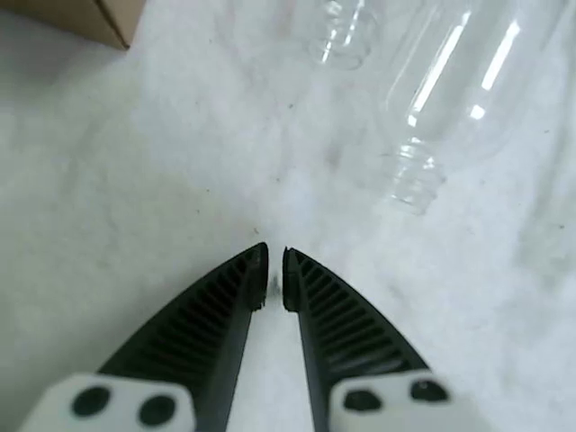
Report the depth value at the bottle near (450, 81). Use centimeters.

Roughly 15 cm

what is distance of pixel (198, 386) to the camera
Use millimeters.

Roughly 81 mm

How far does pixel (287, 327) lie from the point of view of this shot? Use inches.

Roughly 6 in

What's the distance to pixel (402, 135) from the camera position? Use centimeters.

Roughly 15 cm

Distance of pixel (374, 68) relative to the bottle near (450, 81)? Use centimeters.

Roughly 3 cm

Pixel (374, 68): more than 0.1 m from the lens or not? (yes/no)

Yes

